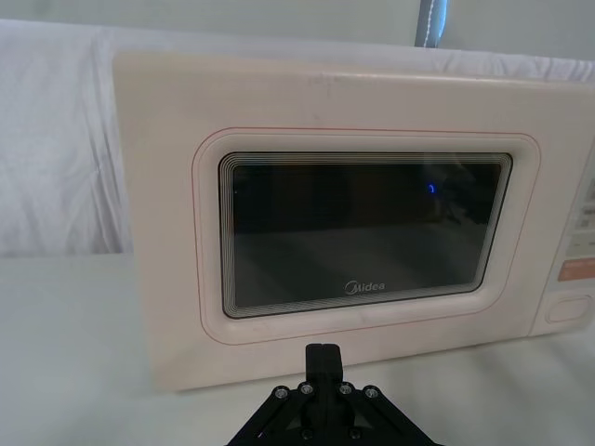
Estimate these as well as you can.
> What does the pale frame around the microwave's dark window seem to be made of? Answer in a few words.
Smooth, hard plastic
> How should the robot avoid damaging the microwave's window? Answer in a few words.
Avoid striking or scratching it
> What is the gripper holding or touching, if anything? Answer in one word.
Nothing
> I want to know how far the button at (568, 308) is from the microwave door at (362, 232).
About 25.1 centimetres
